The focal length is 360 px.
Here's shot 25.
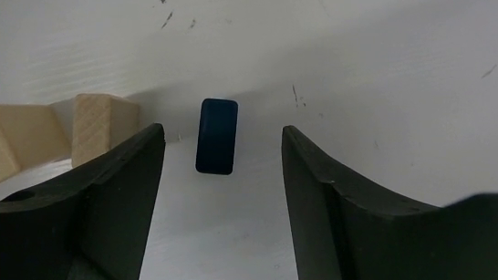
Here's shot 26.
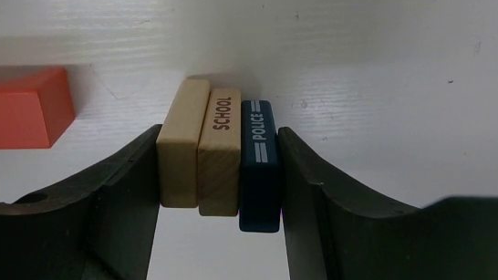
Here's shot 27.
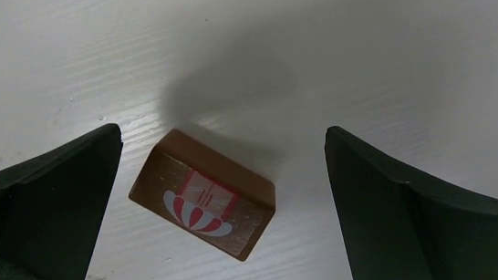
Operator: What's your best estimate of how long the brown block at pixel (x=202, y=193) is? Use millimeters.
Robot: roughly 59 millimeters
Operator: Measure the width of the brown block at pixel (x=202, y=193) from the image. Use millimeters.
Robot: roughly 38 millimeters
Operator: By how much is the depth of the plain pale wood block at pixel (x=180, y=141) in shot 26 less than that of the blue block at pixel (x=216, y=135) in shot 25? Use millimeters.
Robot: 21 millimeters
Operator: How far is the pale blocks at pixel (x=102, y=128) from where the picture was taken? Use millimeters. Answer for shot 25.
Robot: roughly 139 millimeters
